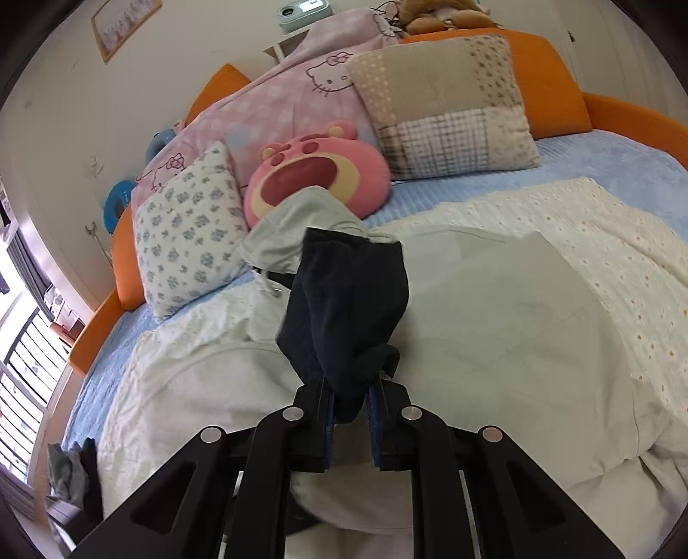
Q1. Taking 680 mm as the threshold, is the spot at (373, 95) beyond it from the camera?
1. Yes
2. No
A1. 2. No

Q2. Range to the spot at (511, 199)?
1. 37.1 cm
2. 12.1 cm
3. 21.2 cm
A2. 1. 37.1 cm

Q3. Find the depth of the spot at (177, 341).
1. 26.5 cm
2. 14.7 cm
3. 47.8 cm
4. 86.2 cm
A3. 3. 47.8 cm

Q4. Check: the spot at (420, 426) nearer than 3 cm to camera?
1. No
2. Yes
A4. 1. No

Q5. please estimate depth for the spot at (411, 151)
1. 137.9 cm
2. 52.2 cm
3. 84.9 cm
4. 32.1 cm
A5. 2. 52.2 cm

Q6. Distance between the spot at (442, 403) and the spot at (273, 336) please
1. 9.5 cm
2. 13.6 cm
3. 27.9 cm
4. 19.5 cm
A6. 4. 19.5 cm

